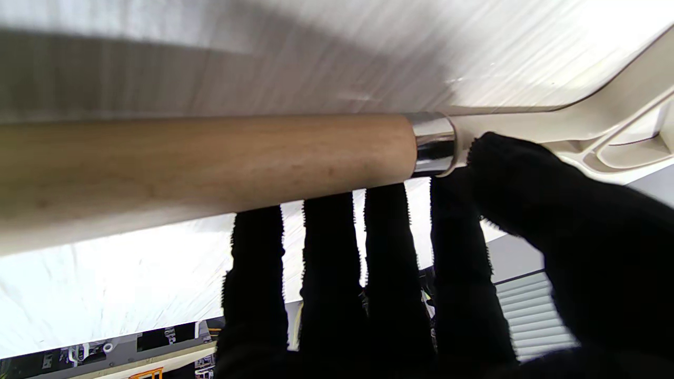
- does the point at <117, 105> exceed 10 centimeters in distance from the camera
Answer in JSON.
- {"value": false}
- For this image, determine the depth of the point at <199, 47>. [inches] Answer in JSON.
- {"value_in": 2.6}
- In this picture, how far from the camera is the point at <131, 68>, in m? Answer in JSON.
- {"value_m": 0.066}
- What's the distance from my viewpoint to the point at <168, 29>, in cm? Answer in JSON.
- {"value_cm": 6.1}
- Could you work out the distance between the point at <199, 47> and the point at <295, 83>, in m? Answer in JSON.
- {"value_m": 0.027}
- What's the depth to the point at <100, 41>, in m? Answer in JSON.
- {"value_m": 0.059}
